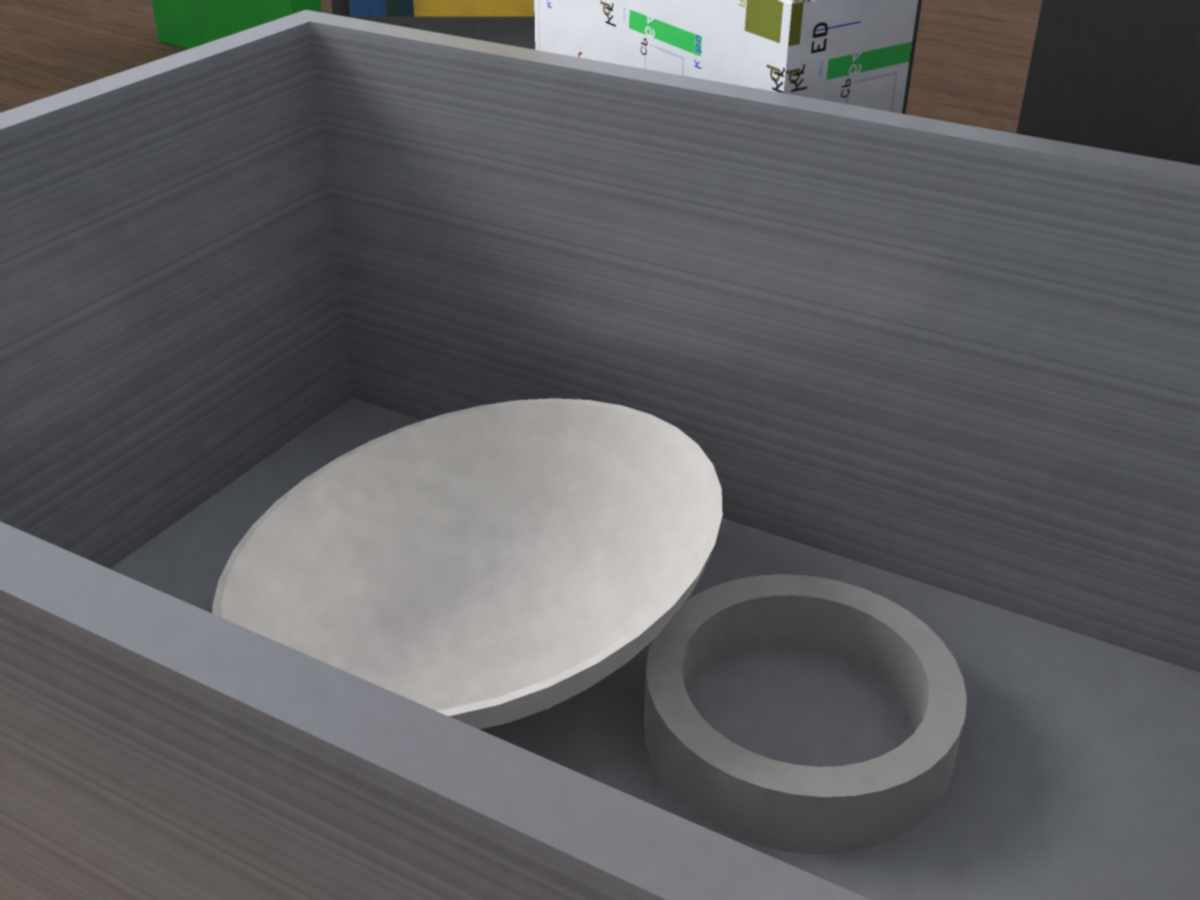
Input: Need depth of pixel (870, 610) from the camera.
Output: 42.0 cm
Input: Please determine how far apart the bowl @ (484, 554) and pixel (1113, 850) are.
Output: 22.8 cm
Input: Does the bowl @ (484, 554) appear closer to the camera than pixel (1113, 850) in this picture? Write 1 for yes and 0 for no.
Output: 0
